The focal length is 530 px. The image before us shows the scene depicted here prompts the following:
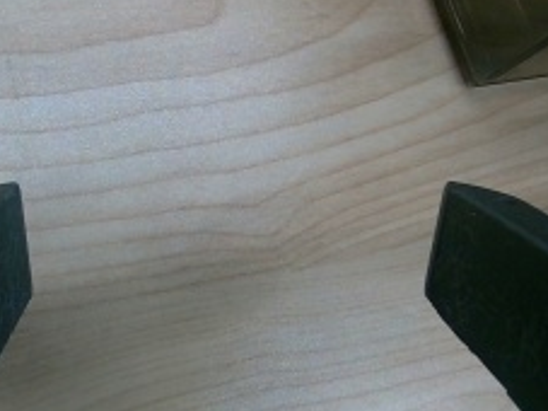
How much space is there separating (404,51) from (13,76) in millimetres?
118

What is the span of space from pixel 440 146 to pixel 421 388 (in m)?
0.072

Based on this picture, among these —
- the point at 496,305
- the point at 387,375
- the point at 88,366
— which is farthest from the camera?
the point at 387,375

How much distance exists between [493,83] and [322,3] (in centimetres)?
6.0

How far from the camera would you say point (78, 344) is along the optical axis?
11.2 cm

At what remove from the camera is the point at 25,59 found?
125 millimetres

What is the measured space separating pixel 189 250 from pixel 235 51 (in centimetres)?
5.9

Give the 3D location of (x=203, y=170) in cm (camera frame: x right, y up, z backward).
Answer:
(-1.9, 0.9, -13.6)

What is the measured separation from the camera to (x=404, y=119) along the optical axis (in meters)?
0.167

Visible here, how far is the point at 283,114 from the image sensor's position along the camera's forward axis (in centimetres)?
15.1

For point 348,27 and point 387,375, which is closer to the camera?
point 387,375

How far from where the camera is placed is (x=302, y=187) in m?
0.147

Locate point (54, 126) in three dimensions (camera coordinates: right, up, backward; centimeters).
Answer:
(-5.4, 1.9, -12.3)

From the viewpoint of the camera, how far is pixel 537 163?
0.603 feet

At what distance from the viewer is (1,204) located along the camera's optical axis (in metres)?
0.084

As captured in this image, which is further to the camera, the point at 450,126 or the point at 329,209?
the point at 450,126

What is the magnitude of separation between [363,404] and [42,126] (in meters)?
0.106

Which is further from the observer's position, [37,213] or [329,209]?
[329,209]

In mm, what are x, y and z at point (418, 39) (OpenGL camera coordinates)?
(45, 53, -179)

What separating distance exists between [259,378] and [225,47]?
0.296 feet

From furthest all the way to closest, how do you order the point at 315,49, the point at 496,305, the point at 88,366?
1. the point at 315,49
2. the point at 88,366
3. the point at 496,305

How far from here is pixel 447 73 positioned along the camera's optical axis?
17.9 centimetres

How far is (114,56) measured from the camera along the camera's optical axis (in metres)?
0.135
